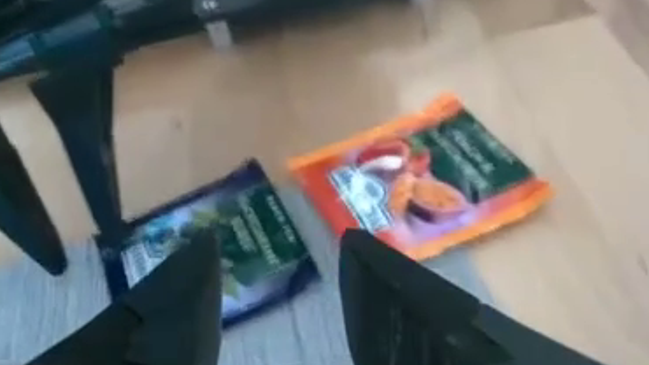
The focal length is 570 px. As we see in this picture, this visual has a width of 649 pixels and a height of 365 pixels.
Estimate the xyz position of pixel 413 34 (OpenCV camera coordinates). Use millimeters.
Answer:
(42, -73, 286)

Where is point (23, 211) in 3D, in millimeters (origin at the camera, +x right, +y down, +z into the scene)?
(-108, 11, 190)

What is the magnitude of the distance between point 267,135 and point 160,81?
83mm

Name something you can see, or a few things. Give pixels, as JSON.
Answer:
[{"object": "dark packet", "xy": [216, 244]}]

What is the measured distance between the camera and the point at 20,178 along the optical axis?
0.647 feet

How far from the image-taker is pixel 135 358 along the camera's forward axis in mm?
58

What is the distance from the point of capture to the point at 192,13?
31.6 centimetres

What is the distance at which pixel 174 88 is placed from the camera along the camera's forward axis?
0.294 meters

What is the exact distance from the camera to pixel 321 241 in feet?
0.708

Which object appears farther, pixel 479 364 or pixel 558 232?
pixel 558 232

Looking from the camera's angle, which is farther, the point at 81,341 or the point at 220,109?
the point at 220,109

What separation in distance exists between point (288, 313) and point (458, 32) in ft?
0.528

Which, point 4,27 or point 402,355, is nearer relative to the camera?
point 402,355

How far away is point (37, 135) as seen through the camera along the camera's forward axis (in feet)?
0.948

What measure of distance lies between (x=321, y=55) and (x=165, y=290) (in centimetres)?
22.8

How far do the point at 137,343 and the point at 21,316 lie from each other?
0.188 meters

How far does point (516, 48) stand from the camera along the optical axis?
0.873ft

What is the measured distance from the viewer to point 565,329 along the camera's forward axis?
0.183m
